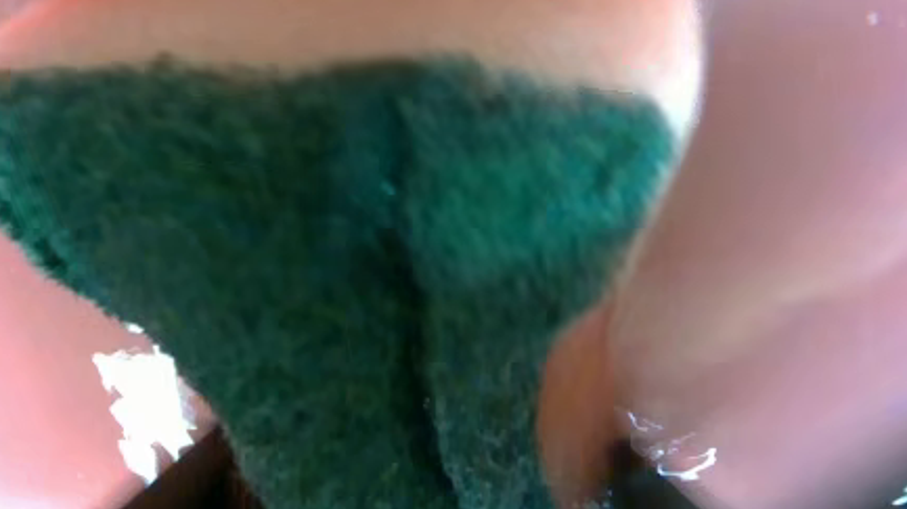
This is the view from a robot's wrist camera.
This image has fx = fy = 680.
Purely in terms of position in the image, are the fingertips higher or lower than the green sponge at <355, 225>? lower
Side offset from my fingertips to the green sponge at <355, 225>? left: 0.4 centimetres
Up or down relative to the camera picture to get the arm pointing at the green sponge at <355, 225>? up
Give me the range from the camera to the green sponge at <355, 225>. 5.8 centimetres
